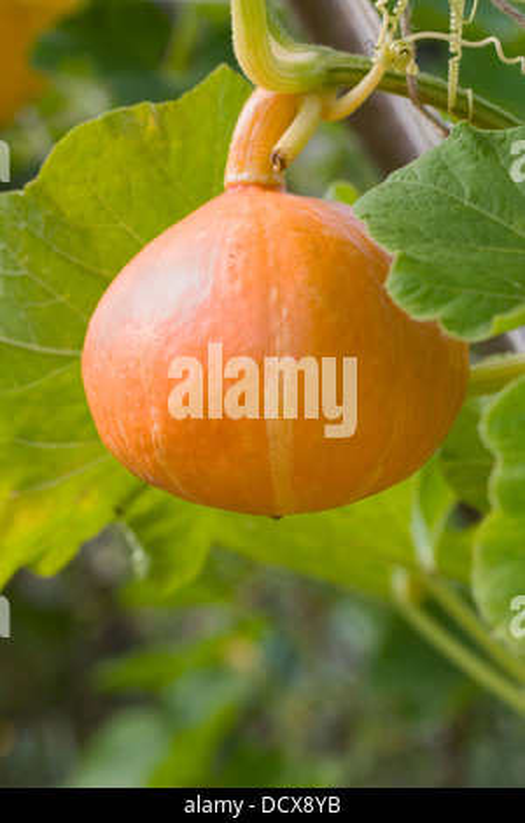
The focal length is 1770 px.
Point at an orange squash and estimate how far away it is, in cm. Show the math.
Location: (261, 316)
Endpoints: (177, 225), (377, 491)
Size in pixels = sqrt((377 - 177)^2 + (491 - 225)^2) = 333 px
Physical size: about 14.5 cm
Distance from the camera = focal length * physical size / size in pixels = 1770 * 14.5 / 333 = 77.1 cm
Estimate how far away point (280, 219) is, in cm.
78.1
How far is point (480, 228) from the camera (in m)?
0.792
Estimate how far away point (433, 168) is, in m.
0.796
